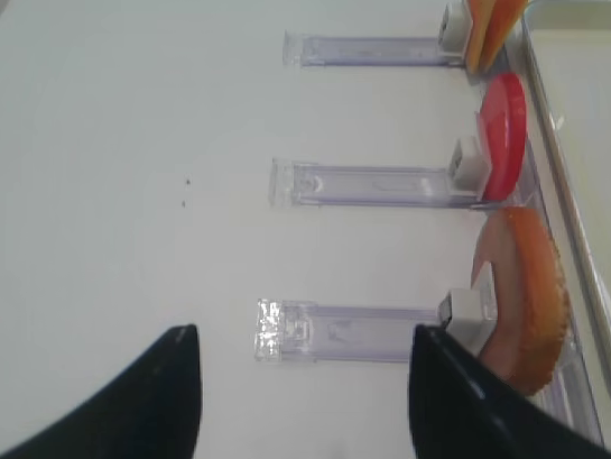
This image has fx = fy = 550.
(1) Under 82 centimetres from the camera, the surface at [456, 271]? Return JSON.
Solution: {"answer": true}
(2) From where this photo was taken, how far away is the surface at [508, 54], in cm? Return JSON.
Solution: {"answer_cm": 47.0}
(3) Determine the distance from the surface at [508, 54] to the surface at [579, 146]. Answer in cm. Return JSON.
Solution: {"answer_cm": 10.7}
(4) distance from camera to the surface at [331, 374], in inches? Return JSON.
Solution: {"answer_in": 12.7}
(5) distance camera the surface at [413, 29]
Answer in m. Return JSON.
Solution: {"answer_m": 0.497}
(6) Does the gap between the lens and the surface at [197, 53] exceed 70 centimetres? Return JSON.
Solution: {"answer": false}
